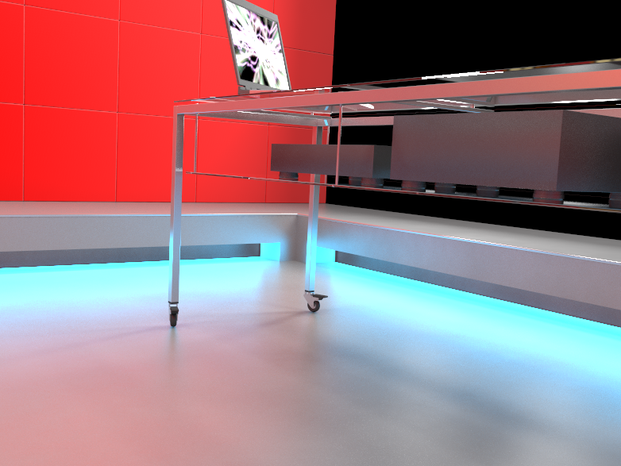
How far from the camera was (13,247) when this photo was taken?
2904 mm

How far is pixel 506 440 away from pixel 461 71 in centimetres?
281

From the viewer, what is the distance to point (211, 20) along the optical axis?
13.8 feet

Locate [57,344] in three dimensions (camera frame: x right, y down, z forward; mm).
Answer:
(-689, 303, 1910)

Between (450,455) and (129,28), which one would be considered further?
(129,28)

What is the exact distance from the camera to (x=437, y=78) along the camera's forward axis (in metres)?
1.26

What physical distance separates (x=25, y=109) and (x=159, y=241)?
3.53ft

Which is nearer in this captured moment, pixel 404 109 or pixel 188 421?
pixel 188 421

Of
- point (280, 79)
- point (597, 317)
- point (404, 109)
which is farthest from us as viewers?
point (597, 317)

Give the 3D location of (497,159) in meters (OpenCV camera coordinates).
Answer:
(0.36, -0.14, 1.35)

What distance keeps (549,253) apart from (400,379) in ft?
3.33

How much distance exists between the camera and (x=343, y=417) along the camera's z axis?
57.8 inches

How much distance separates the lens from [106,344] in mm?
1933

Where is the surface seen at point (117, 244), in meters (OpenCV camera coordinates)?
(-0.87, 0.05, 3.17)

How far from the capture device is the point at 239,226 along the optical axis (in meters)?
3.53

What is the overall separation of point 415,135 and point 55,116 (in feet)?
8.98

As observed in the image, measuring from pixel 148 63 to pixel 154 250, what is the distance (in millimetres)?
1174

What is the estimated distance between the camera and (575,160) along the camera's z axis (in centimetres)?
127

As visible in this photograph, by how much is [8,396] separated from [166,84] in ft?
9.38

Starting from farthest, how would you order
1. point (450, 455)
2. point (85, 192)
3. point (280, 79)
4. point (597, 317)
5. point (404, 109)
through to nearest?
1. point (85, 192)
2. point (597, 317)
3. point (280, 79)
4. point (404, 109)
5. point (450, 455)

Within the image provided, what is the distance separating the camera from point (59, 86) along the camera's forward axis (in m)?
3.72

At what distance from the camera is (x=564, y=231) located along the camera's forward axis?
3.36 m

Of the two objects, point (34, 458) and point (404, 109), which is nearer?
point (34, 458)
